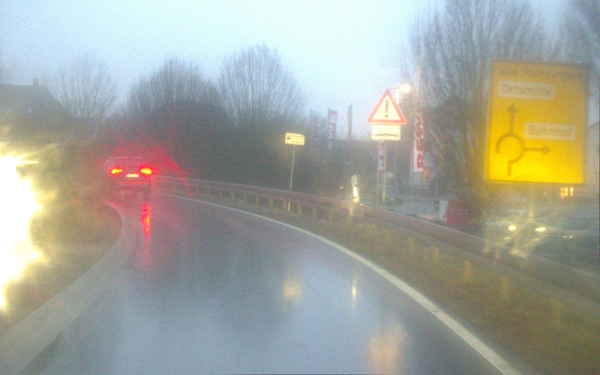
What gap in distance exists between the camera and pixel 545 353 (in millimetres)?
9022

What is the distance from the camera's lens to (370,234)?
22.5 meters

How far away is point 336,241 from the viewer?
21.4 m

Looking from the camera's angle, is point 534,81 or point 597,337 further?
point 534,81

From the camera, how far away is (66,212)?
1538cm

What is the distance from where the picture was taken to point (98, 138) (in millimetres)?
22980

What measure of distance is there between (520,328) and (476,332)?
31.2 inches

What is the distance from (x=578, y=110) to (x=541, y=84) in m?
0.66

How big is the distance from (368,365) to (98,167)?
710 centimetres

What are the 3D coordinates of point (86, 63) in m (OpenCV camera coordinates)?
(-4.56, -2.58, 23.06)

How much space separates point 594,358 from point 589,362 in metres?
0.10

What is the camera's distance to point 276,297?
3300cm

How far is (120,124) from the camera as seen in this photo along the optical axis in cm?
2320

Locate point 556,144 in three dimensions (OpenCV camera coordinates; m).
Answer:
(3.64, -0.54, 15.10)

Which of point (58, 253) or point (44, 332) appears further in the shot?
point (58, 253)

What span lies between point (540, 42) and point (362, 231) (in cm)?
635

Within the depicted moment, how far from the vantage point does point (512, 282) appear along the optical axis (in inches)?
460

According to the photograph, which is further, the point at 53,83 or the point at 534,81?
the point at 53,83

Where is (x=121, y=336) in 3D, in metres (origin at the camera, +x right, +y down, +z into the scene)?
(-3.77, 3.22, 22.81)

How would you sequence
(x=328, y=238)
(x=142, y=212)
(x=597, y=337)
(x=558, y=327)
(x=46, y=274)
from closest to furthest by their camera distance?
(x=597, y=337), (x=558, y=327), (x=46, y=274), (x=328, y=238), (x=142, y=212)

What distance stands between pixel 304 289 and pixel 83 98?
12.1 m

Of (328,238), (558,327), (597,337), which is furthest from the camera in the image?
(328,238)

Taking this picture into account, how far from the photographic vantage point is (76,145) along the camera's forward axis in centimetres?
2290
